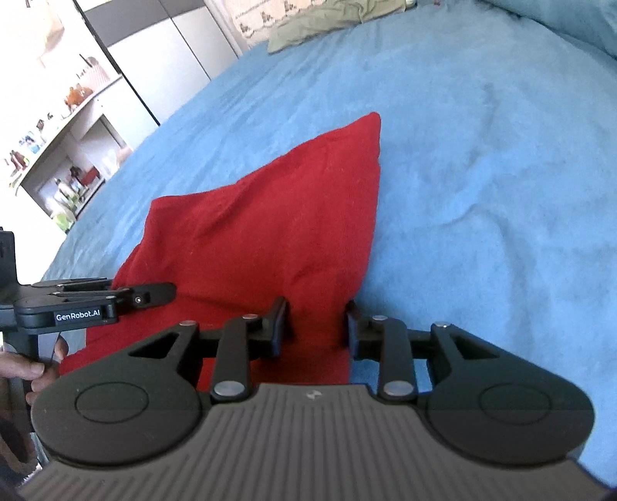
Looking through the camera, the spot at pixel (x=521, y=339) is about 11 cm away.
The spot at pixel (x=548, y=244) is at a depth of 14 cm.
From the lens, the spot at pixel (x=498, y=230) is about 16 cm away.
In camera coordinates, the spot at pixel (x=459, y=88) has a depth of 30 cm.
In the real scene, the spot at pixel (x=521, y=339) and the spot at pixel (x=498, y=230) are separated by 8 cm, point to point.
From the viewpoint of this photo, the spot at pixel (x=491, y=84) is 28 cm away.
